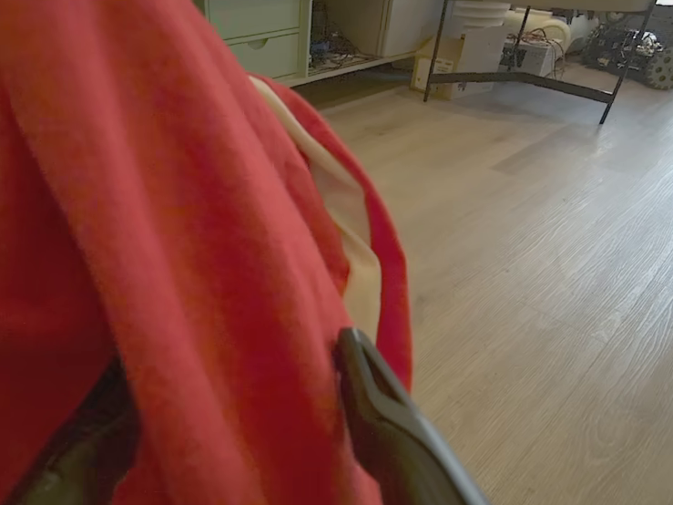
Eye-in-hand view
What is the distance between the camera and the surface at 412,195? No need to be exact.
5ft

Is the surface at 433,32 out past 20ft from the camera? Answer yes or no.
No

Where along the depth axis is the surface at 650,88, counting from the camera? No need to be exact.
9ft

Can you tell how far the surface at 638,497 is from the camera? No need to be exact.
2ft

Give me the depth of the surface at 472,335. No need to be exact.
3ft

Nearer to camera: the surface at 438,49, or the surface at 611,348?
The surface at 611,348

Could you tell me how far apart the surface at 438,49 and the surface at 472,335 really are? No need to be exact.
5ft

